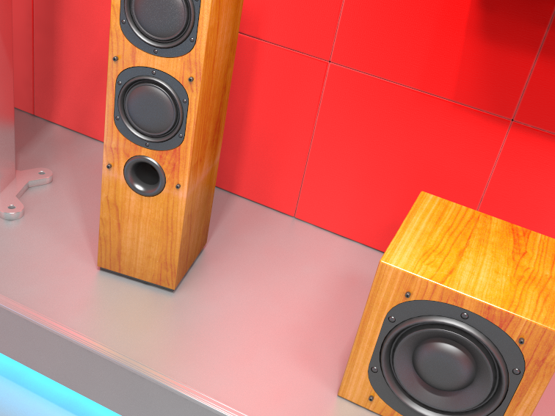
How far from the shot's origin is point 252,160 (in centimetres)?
198

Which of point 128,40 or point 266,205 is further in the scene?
point 266,205

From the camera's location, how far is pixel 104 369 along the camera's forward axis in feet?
4.59

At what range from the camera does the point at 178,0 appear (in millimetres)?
1247

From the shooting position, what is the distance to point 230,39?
4.71 feet

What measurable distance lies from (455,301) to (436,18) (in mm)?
759

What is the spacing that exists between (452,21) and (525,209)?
20.6 inches

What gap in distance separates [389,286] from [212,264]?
0.62m

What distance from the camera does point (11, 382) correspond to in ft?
5.22

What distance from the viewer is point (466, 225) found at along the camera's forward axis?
54.9 inches

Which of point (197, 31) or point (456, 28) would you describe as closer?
point (197, 31)

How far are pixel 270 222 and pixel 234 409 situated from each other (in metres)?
0.74

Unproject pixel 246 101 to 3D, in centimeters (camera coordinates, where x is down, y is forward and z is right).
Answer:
(-31, 190, -9)

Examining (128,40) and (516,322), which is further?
(128,40)

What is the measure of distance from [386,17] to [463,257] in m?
0.69

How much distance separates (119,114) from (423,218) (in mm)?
687

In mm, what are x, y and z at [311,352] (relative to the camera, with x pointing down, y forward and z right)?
(332, 1498, 79)

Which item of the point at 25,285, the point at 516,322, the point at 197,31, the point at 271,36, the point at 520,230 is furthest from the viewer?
the point at 271,36

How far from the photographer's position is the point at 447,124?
1.68 metres

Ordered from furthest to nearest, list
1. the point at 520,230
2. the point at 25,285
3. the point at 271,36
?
the point at 271,36
the point at 25,285
the point at 520,230

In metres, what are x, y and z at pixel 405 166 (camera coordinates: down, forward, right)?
(-0.11, 1.78, 0.35)

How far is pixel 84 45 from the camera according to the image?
6.78 feet

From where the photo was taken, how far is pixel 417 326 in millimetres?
1250
